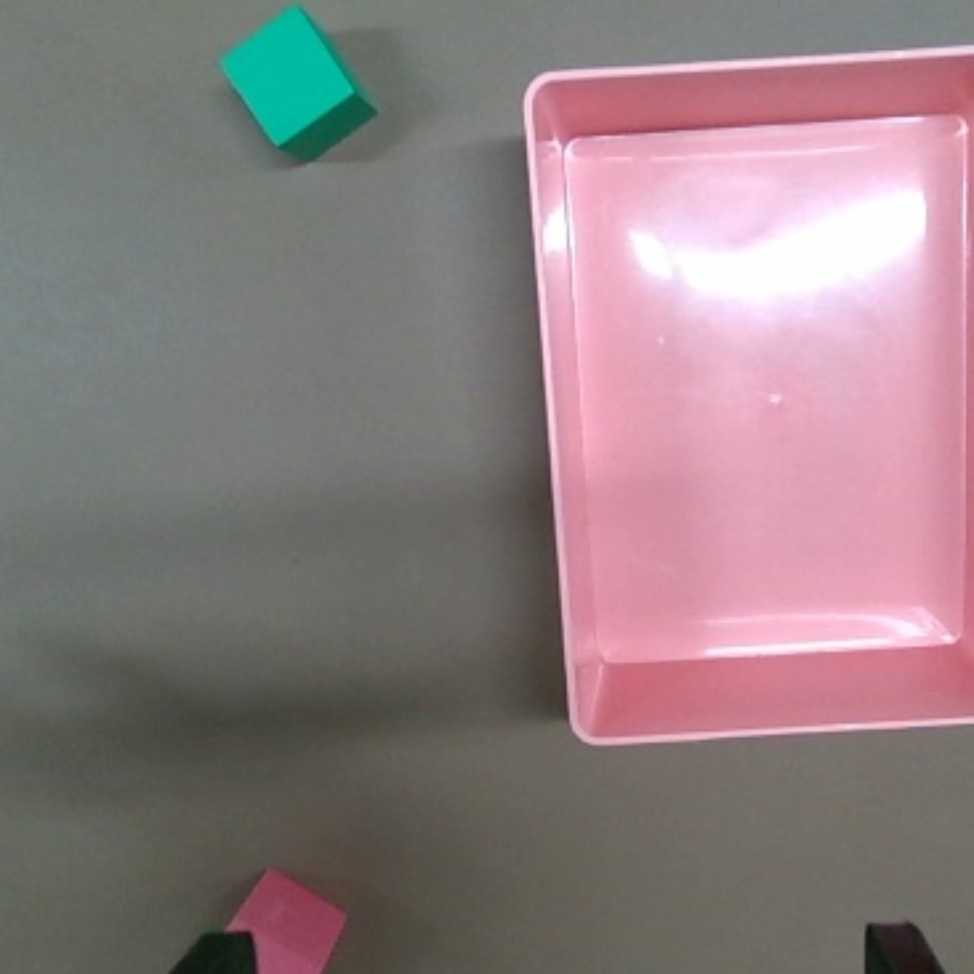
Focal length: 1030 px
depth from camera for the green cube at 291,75 499 mm
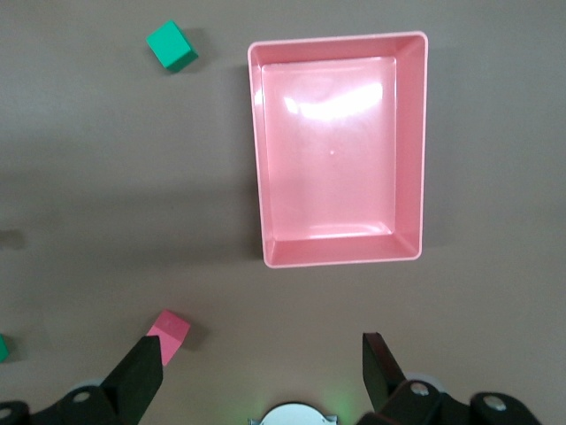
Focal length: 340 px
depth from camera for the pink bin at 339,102 559 mm
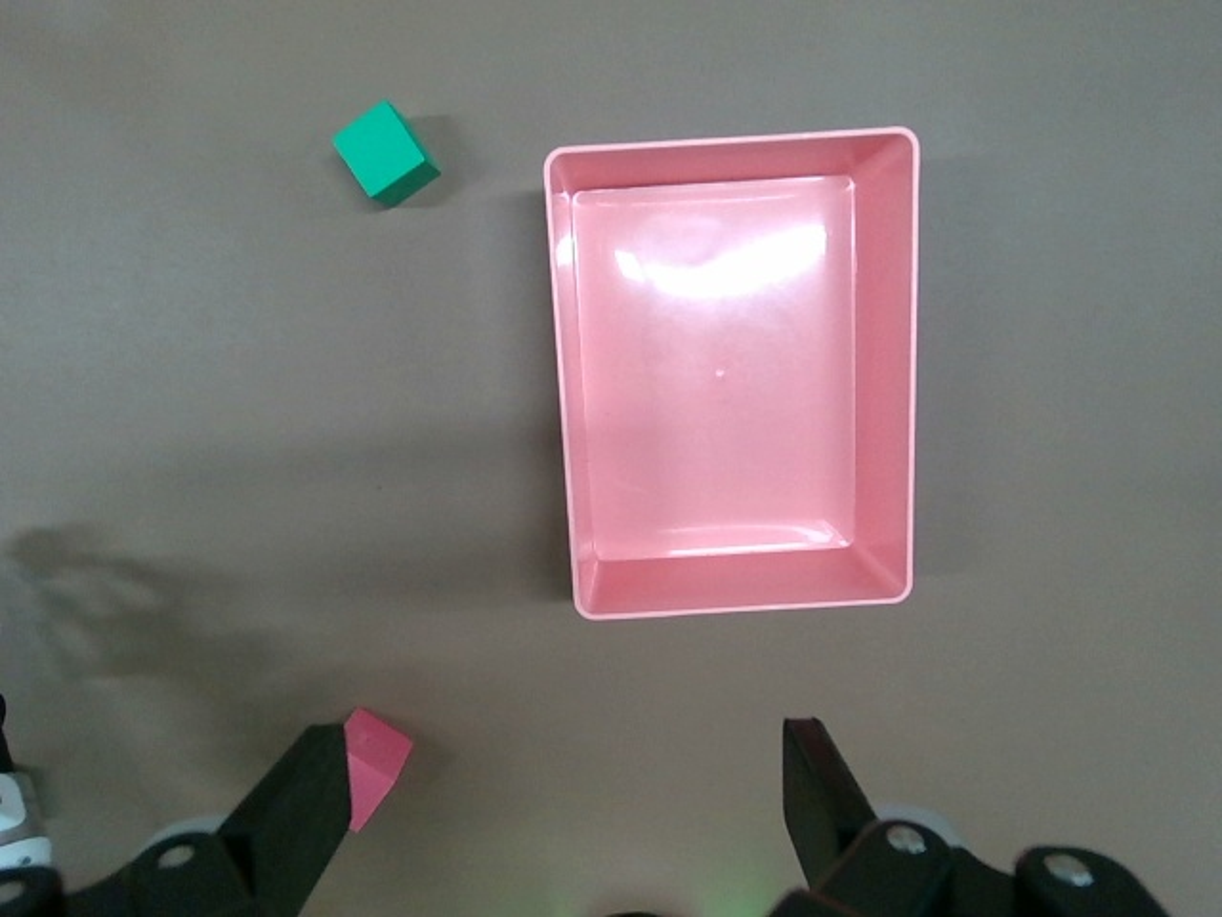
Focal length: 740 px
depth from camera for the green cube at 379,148 514 mm
